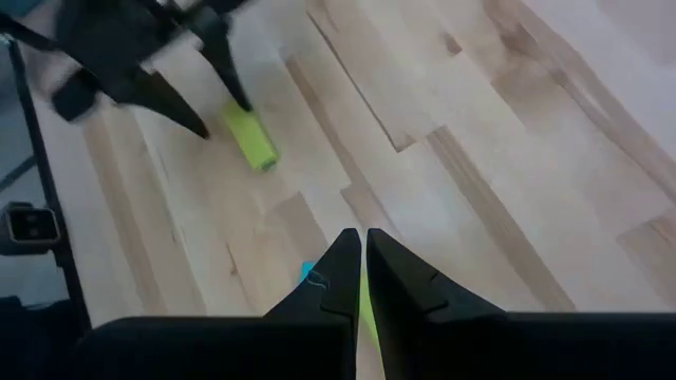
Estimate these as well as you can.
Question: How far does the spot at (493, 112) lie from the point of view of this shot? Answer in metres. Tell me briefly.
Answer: About 0.26 m from the camera.

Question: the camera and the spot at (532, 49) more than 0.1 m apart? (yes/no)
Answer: Yes

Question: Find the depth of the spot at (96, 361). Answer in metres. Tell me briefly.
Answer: Looks like 0.03 m.

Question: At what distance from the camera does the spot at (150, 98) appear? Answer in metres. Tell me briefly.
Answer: Maybe 0.27 m.

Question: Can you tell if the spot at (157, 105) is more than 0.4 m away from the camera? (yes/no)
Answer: No

